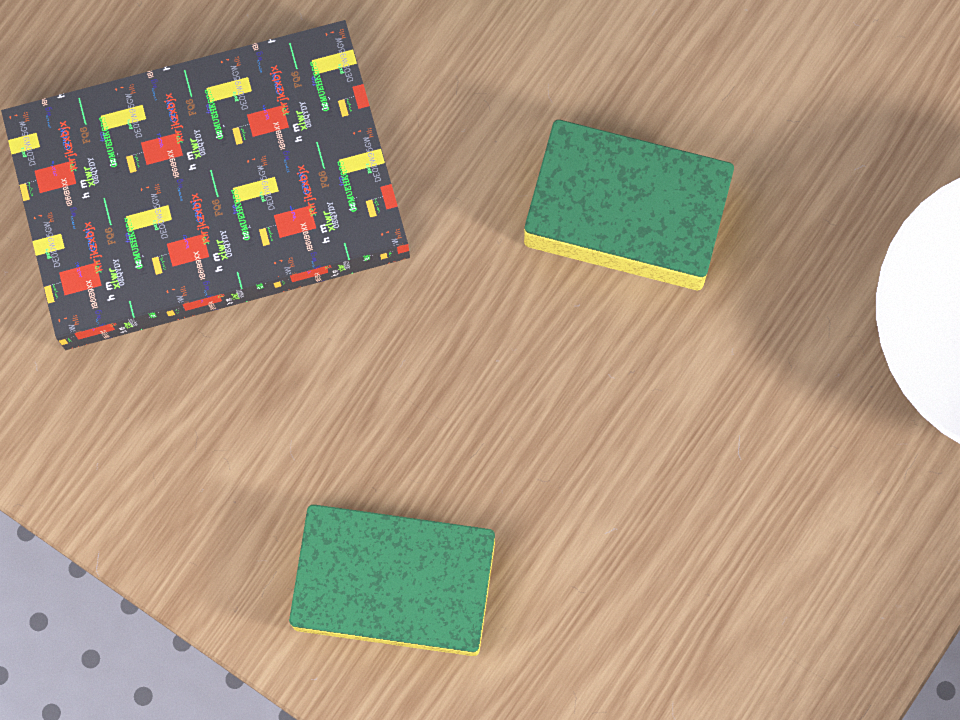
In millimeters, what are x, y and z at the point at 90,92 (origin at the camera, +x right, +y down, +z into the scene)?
(-234, -161, 1389)

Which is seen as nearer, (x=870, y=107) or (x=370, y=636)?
(x=370, y=636)

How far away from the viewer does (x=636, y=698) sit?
1332mm

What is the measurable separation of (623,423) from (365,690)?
0.218m

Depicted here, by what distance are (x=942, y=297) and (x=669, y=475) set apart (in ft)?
0.642

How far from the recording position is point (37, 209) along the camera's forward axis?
1.372m

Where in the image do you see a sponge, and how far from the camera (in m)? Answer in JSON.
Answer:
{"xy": [628, 204], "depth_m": 1.364}

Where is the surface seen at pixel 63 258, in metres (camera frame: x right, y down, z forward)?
(-0.246, -0.060, 1.365)

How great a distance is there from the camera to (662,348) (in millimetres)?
1380

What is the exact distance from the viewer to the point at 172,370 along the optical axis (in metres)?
1.380

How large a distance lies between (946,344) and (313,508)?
0.387 metres

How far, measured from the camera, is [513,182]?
55.34 inches

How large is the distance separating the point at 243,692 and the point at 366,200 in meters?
0.835

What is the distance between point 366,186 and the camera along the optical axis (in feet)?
4.506

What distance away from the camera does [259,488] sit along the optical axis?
4.472ft

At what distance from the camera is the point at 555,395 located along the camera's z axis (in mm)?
1374
